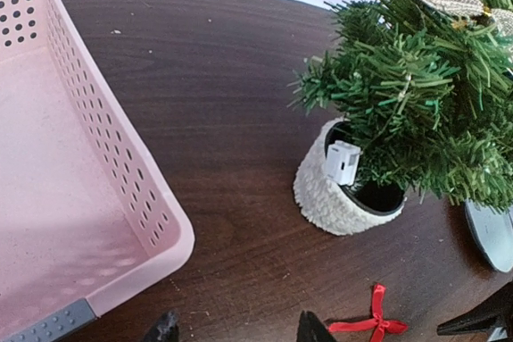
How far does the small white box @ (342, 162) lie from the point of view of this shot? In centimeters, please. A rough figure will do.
18

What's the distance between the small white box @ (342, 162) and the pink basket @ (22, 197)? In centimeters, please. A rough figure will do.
24

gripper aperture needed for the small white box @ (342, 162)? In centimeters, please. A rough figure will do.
2

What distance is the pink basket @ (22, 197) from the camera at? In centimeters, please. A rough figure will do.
20

